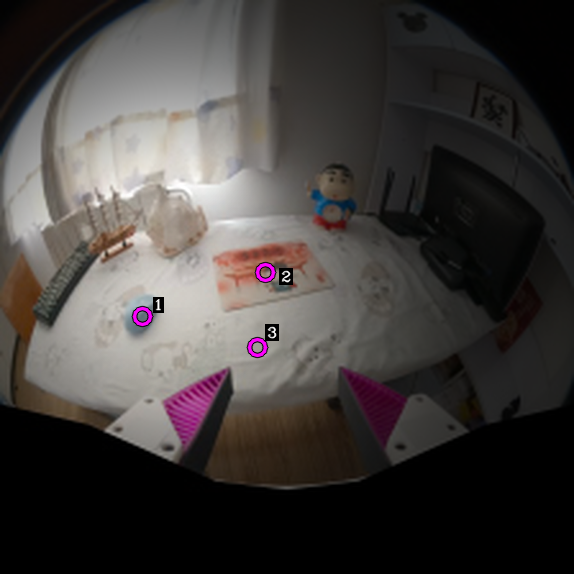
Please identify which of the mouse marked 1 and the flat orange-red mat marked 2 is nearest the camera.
mouse
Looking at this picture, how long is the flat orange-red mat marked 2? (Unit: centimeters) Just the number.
26.1
